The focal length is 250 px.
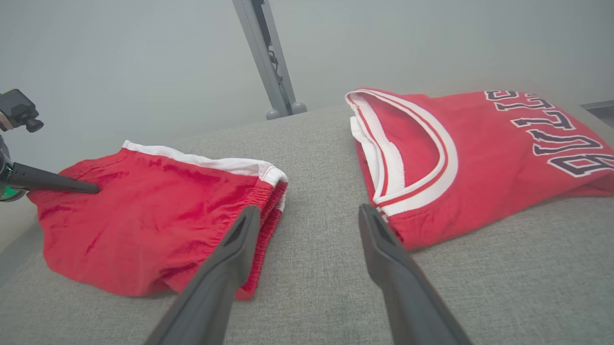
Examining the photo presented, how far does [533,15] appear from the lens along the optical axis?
529 millimetres

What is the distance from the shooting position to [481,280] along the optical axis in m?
0.149

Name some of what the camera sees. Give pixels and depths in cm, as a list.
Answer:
- grey metal post (264,50): 58.3 cm
- shorts (151,209): 24.0 cm

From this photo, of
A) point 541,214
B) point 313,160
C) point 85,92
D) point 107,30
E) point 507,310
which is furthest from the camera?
point 85,92

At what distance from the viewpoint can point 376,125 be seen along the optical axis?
0.246 metres

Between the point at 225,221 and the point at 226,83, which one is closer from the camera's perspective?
the point at 225,221

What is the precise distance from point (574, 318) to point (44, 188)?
1.527 feet

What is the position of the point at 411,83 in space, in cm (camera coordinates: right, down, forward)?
(26.5, -22.6, 63.7)

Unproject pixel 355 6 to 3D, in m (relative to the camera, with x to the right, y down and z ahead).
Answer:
(0.100, -0.347, 0.531)

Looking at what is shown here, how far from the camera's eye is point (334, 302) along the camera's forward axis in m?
0.157

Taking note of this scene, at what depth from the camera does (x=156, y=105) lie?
25.86 inches

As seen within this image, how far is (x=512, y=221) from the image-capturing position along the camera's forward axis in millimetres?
173

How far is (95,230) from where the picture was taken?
0.243m

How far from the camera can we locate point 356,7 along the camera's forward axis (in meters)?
0.531

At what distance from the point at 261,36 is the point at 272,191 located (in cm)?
49.8

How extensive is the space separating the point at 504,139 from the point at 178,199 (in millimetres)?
300

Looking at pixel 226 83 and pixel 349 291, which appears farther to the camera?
pixel 226 83

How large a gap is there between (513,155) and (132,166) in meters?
0.409
